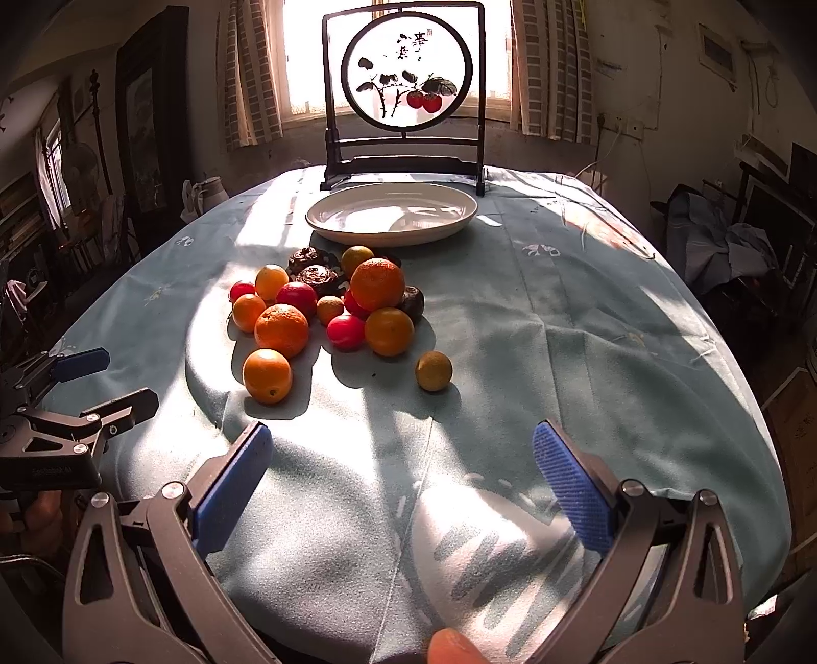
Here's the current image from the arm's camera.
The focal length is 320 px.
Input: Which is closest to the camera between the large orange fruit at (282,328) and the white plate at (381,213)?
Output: The large orange fruit
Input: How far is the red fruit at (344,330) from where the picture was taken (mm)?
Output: About 249 millimetres
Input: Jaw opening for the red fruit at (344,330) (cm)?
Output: About 3.1 centimetres
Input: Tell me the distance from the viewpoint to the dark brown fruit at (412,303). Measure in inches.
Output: About 10.7 inches
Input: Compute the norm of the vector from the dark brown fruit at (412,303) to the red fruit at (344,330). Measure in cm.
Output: About 6.5 centimetres
